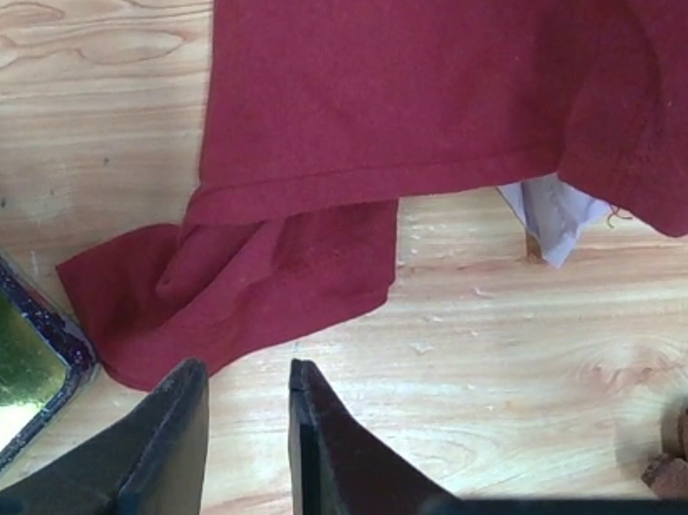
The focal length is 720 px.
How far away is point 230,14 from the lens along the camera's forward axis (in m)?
0.284

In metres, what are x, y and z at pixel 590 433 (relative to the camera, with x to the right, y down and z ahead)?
(0.106, 0.077, 0.320)

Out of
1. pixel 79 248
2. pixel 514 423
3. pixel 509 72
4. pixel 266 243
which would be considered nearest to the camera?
pixel 509 72

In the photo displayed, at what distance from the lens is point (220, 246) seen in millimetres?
257

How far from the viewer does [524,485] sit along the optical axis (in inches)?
12.30

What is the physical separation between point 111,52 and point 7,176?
0.069m

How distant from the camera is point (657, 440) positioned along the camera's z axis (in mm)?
326

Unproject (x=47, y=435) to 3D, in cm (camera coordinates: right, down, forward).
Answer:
(-12.1, 7.2, 28.0)

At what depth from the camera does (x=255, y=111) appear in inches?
10.19

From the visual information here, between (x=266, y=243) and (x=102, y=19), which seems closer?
(x=266, y=243)

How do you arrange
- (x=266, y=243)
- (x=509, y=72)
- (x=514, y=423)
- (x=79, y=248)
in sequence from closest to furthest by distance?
(x=509, y=72) → (x=266, y=243) → (x=79, y=248) → (x=514, y=423)

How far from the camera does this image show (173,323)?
257 millimetres

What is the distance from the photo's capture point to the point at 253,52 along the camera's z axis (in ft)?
0.876

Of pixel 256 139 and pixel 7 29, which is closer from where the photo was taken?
pixel 256 139

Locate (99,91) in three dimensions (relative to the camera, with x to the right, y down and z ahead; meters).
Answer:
(-0.104, -0.071, 0.300)

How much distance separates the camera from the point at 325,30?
0.262 meters

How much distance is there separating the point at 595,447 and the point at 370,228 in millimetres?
138

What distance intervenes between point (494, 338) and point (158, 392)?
0.221m

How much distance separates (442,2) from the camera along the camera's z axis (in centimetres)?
24.6

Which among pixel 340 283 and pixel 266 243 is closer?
pixel 266 243

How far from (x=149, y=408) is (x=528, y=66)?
0.553 ft

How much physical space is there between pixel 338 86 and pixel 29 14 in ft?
0.477

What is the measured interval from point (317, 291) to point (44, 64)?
150 mm
